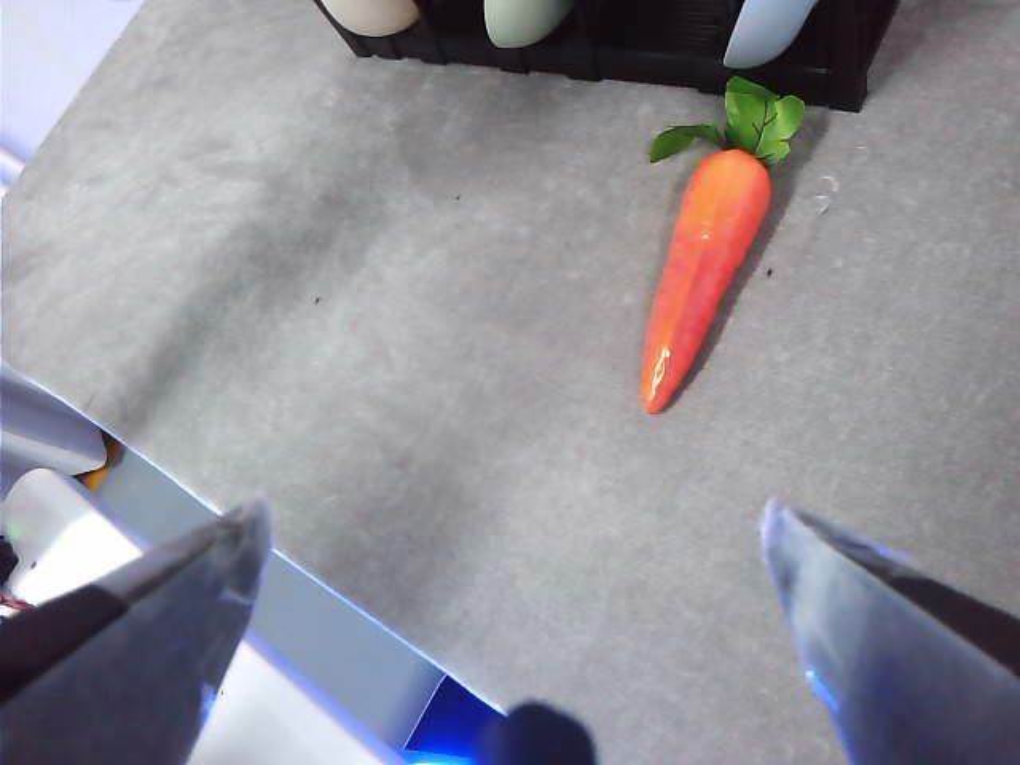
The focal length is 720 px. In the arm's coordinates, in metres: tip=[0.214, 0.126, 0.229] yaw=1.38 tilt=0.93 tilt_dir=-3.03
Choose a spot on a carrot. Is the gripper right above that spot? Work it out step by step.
Carrot: pixel (703, 271)
Spot straight below the gripper: (699, 666)
Gap right in the image ≈ 0.027 m
Gap up in the image ≈ 0.180 m
Image right, in the arm's axes = (cos(yaw), sin(yaw)) = (cos(1.38), sin(1.38)) = (0.190, 0.982)
Image up, in the arm's axes = (-sin(yaw), cos(yaw)) = (-0.982, 0.190)
Move = gap right × image right + gap up × image up = 0.027 × (0.190, 0.982) + 0.180 × (-0.982, 0.190) = (-0.172, 0.061) m
New position = tip + move = (0.214, 0.126) + (-0.172, 0.061) = (0.042, 0.187) m
Distance to move = √((-0.172)² + 0.061²) = 0.182 m
Lined up (within 0.02 m)? 0.182 ≥ 0.02, so no
